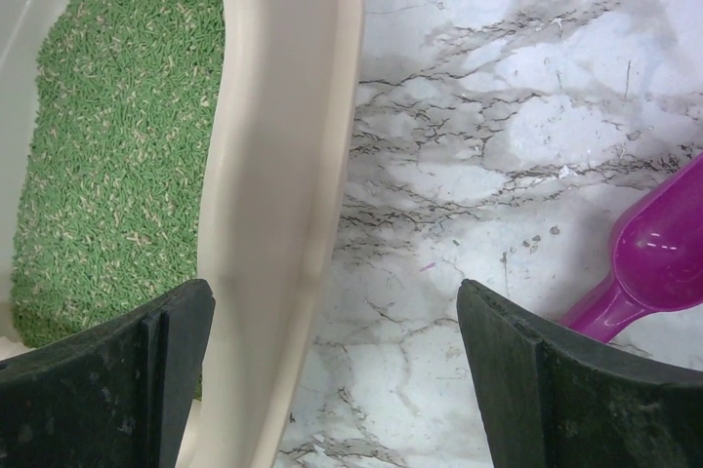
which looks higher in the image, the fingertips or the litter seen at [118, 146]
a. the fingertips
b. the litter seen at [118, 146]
b.
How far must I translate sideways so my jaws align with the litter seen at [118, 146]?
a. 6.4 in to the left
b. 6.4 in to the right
a.
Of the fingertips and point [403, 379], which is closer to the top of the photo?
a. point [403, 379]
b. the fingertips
b.
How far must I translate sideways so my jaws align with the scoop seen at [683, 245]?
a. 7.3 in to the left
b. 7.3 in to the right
b.
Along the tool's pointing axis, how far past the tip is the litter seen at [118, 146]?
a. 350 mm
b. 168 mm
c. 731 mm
b.
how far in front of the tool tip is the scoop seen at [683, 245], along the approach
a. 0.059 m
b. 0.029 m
a.
